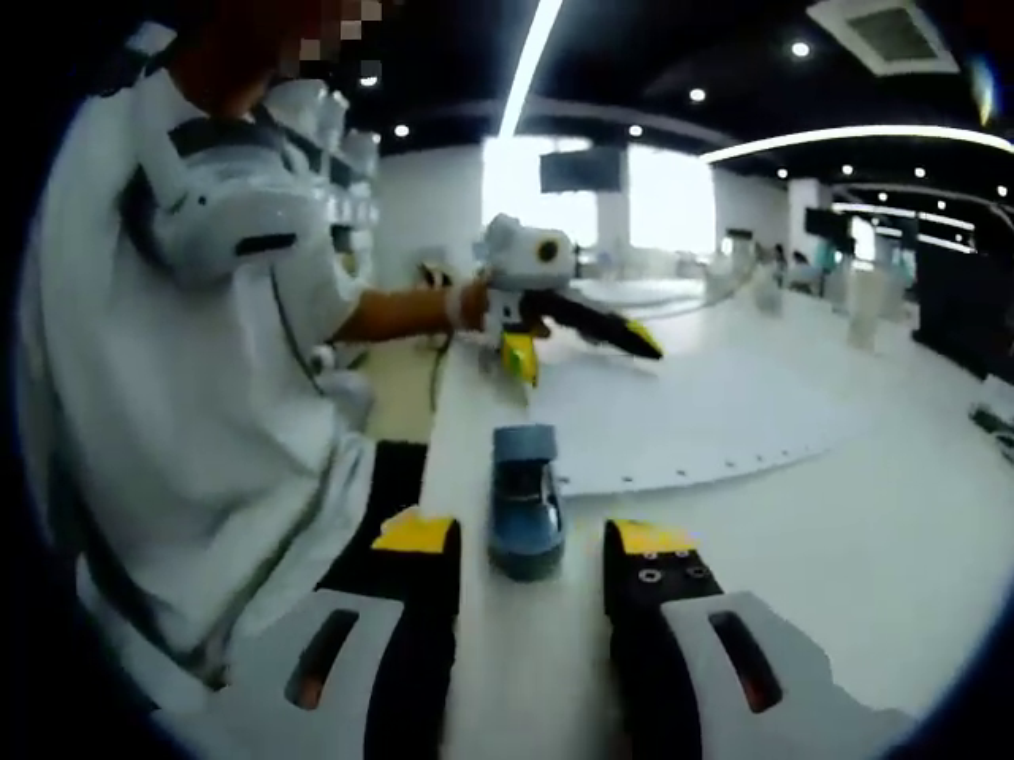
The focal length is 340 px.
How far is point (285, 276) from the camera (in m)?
0.302
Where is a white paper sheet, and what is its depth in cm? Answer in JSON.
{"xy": [697, 420], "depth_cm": 20.8}
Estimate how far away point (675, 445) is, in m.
0.184
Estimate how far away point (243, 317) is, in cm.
22.6
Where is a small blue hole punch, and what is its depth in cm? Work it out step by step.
Location: (526, 497)
Edges: (491, 502), (558, 502)
Size in the image = 558 - 491 = 67 px
Physical size ≈ 2.4 cm
Distance = focal length × physical size / size in the image = 340 × 2.4 / 67 = 12.2 cm
